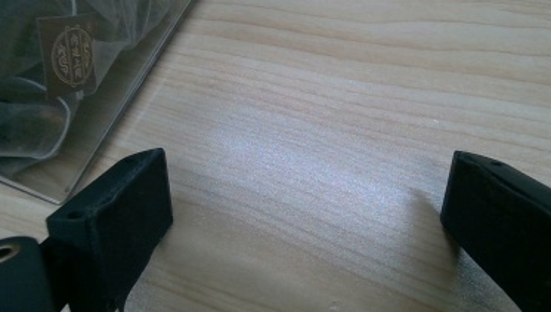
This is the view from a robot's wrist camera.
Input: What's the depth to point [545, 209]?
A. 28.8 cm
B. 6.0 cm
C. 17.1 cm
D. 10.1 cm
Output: B.
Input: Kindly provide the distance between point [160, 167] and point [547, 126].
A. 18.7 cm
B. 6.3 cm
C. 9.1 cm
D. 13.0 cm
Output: D.
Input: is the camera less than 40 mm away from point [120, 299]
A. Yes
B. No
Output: B.
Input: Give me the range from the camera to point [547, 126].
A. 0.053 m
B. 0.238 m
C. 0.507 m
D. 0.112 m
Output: D.
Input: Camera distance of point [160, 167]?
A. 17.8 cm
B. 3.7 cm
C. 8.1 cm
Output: C.
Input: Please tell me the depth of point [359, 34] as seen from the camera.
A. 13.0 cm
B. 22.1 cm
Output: A.
